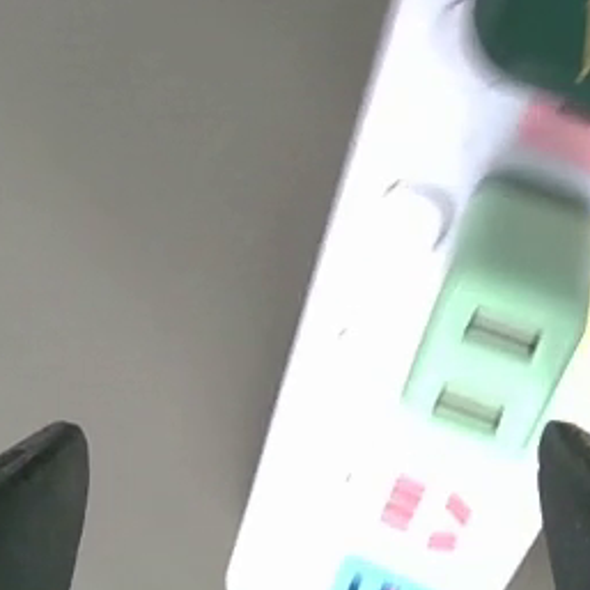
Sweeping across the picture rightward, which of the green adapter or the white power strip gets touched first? The white power strip.
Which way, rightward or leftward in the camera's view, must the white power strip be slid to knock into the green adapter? Rightward.
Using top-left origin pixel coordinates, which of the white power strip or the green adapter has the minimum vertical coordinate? The green adapter.
